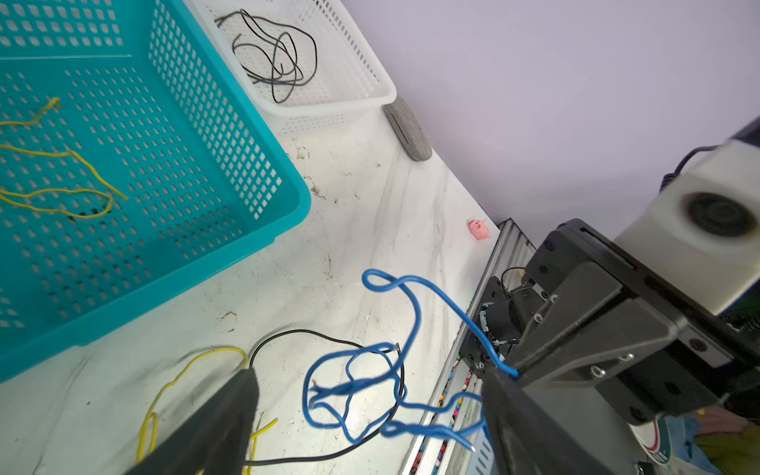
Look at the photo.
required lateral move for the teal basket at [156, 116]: left
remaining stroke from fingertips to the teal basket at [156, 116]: 30.7 cm
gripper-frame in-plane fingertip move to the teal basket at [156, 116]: left 27.0 cm, up 6.1 cm
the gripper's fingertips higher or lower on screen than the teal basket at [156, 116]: lower
